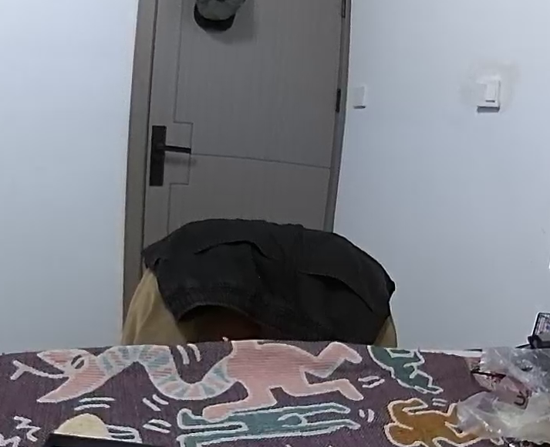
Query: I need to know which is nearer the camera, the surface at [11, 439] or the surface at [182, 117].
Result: surface at [11, 439]
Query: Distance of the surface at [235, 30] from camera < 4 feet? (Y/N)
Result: N.
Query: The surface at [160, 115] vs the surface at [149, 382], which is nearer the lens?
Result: surface at [149, 382]
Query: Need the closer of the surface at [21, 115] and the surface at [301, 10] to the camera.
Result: surface at [21, 115]
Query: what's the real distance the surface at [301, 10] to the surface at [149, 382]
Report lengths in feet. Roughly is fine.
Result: 6
